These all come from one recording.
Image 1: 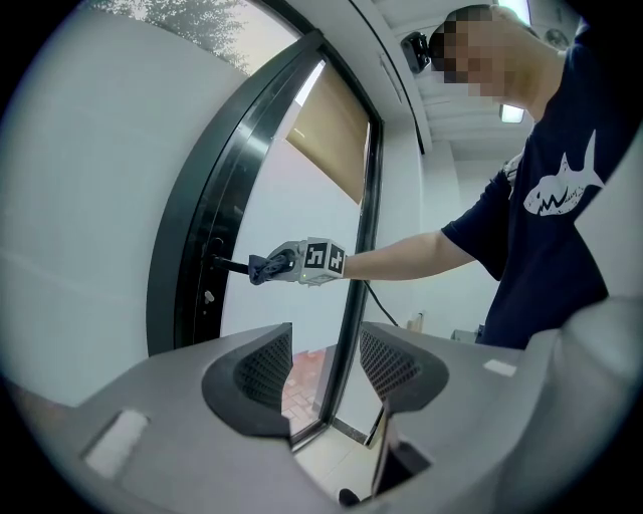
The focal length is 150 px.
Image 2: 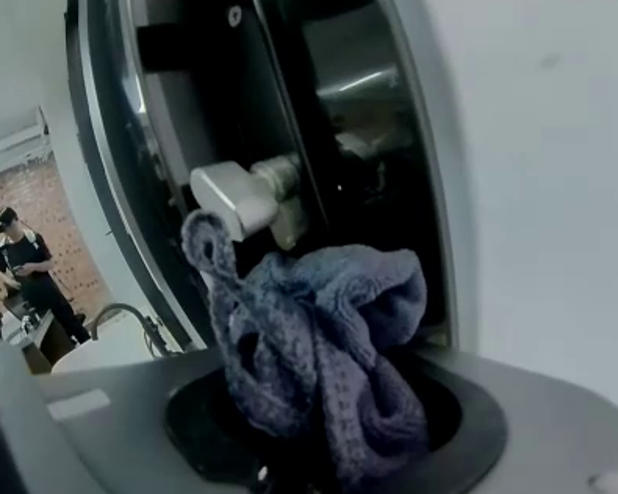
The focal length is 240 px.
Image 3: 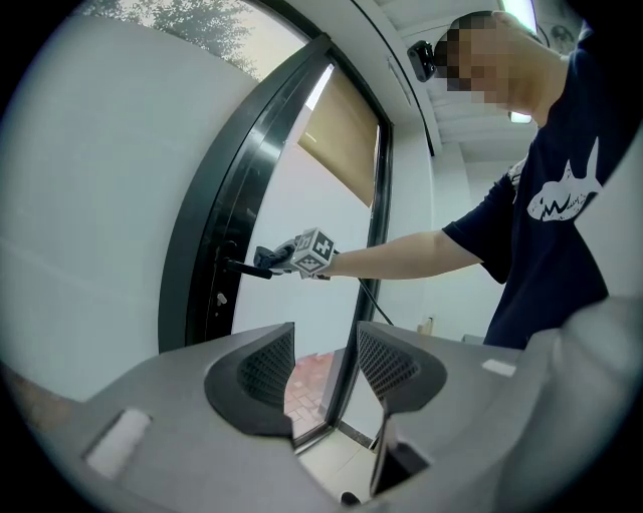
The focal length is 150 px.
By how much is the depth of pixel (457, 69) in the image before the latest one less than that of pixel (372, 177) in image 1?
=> 940mm
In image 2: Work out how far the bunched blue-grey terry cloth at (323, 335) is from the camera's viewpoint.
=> ~76mm
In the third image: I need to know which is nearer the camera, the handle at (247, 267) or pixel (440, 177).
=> The handle at (247, 267)
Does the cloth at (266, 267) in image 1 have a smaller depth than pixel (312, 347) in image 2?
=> No
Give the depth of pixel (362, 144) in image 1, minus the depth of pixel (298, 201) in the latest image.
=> 344mm
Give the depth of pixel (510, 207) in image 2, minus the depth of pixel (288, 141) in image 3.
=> -405mm
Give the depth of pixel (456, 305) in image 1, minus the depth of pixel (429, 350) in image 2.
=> 855mm
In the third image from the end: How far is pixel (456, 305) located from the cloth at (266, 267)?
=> ~1377mm
